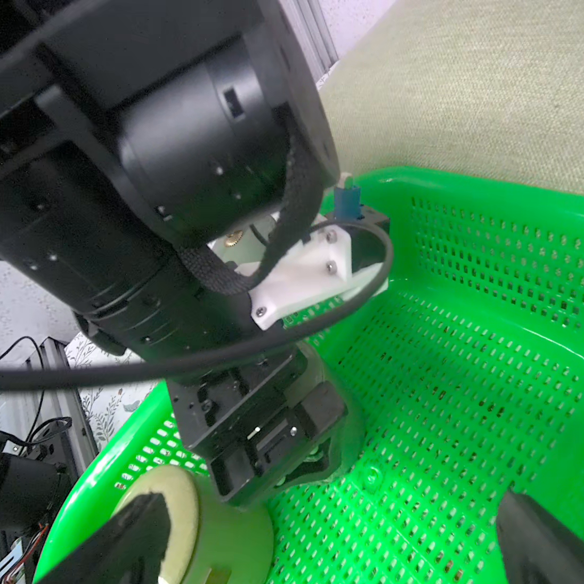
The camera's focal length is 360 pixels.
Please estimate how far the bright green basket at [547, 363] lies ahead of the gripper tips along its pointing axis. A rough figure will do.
approximately 15 centimetres
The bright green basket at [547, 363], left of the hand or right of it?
right
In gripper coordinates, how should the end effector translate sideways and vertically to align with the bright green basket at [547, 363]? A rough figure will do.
15 centimetres right and 6 centimetres down
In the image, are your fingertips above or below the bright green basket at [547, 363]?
below
